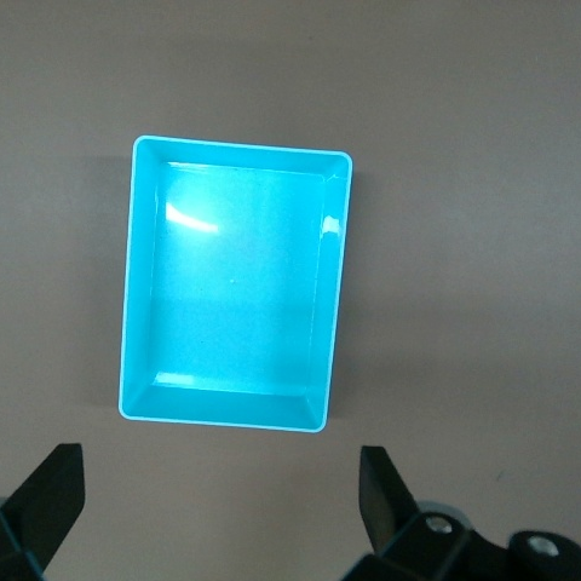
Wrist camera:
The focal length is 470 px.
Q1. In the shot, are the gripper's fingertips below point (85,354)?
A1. yes

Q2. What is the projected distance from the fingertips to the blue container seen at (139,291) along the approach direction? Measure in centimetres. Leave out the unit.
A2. 41.6

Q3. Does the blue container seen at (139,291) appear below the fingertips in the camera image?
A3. no

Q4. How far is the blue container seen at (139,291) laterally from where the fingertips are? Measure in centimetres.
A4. left 12.7

